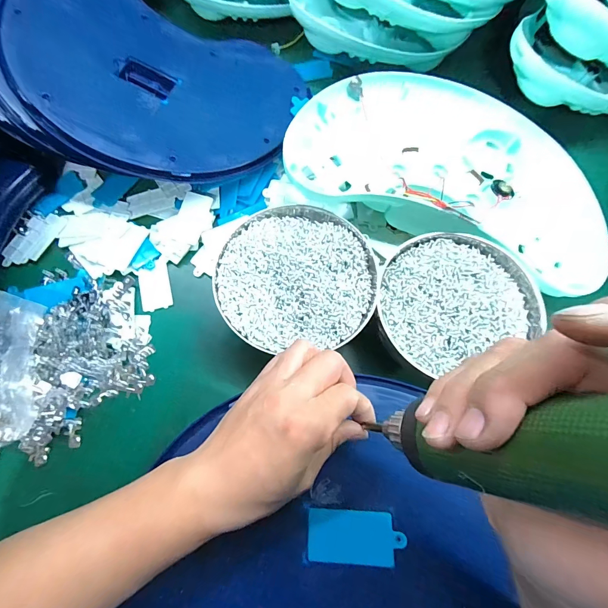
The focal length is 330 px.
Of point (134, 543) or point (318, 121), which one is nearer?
point (134, 543)

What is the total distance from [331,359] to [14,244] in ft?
1.290

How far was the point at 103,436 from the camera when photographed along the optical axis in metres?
0.312

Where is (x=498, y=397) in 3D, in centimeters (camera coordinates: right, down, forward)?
(6.8, 3.3, 12.4)

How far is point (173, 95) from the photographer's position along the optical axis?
0.361m

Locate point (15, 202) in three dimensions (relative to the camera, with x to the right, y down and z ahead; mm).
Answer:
(-325, -113, 352)

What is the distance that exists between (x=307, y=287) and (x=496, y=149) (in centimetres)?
30.5

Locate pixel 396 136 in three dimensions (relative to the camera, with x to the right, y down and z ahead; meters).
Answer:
(0.105, -0.195, 0.405)

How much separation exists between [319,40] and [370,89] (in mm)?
111

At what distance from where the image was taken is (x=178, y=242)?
369 millimetres

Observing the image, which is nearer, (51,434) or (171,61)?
(51,434)

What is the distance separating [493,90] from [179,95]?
443 millimetres

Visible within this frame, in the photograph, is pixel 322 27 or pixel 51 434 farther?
pixel 322 27

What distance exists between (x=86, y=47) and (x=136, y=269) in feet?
0.777

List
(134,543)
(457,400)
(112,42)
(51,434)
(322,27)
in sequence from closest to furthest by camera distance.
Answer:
(457,400), (134,543), (51,434), (112,42), (322,27)

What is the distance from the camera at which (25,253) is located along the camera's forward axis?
0.358 m

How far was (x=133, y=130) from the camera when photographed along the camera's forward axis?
33.7cm

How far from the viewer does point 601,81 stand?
44.6 cm

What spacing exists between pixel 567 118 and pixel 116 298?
640mm

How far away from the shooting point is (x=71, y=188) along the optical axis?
1.282ft

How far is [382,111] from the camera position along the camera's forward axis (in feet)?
1.326

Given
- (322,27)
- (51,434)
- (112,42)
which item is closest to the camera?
(51,434)

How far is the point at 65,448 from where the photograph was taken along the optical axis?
30.3 centimetres
